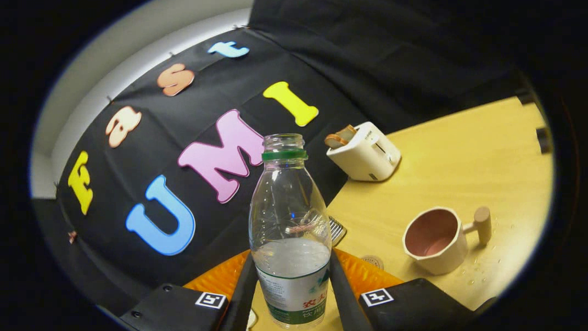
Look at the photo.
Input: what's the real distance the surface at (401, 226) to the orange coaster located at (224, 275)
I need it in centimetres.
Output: 36.2 centimetres
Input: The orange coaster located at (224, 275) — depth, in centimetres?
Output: 9.0 centimetres
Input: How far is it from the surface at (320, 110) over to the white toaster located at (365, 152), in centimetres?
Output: 48.5 centimetres
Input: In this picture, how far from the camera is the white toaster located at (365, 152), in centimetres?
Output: 48.0 centimetres
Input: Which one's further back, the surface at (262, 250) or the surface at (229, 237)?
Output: the surface at (229, 237)
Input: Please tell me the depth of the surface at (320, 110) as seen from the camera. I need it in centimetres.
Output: 87.0 centimetres
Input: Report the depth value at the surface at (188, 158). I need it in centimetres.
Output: 62.2 centimetres
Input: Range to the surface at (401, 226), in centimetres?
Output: 31.4 centimetres
